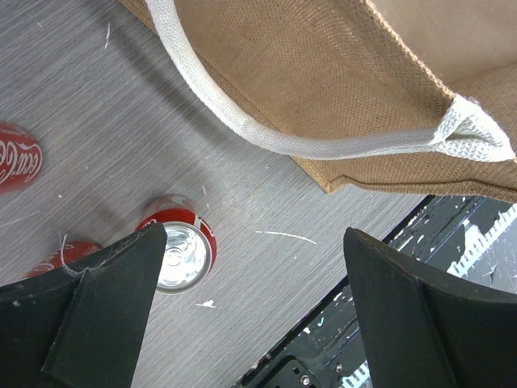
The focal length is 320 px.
**Question:** need to line the fingers up with the red cola can at pixel <20, 151>, which way, left or right?
**Answer:** left

**Question:** Robot, how far forward along the approach axis is the red cola can at pixel <20, 151> from your fingertips?
**Answer:** 9.8 centimetres

